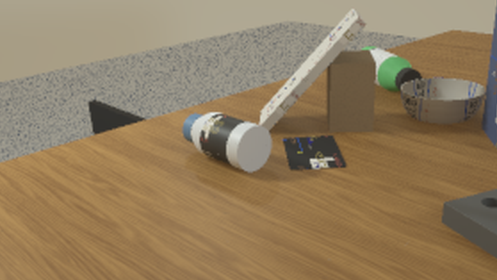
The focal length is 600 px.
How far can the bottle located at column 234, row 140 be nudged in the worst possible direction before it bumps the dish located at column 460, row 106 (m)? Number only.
0.190
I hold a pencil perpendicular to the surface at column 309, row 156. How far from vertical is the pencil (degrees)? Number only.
0
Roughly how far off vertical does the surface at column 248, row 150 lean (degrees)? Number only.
0
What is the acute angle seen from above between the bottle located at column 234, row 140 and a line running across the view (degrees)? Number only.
47
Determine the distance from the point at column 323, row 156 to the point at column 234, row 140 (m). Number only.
0.098
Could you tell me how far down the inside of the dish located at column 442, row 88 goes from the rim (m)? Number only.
0.022
